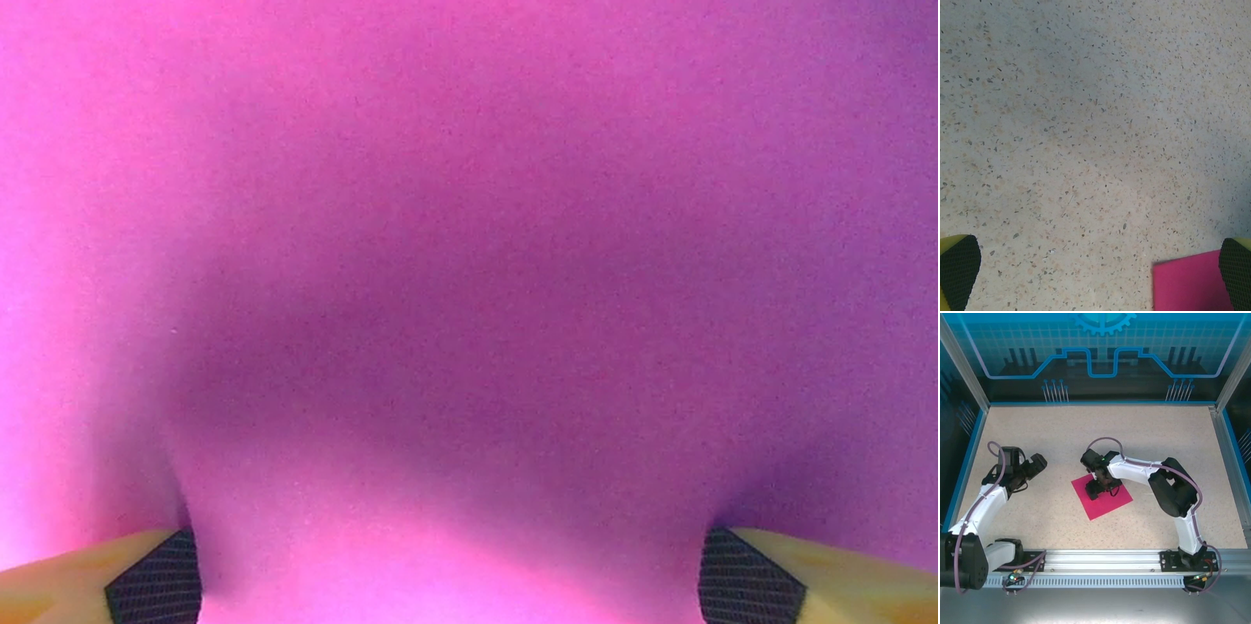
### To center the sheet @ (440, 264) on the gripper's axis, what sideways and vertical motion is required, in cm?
0.2 to the left, 4.5 up

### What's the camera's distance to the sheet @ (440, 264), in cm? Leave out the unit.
7.8

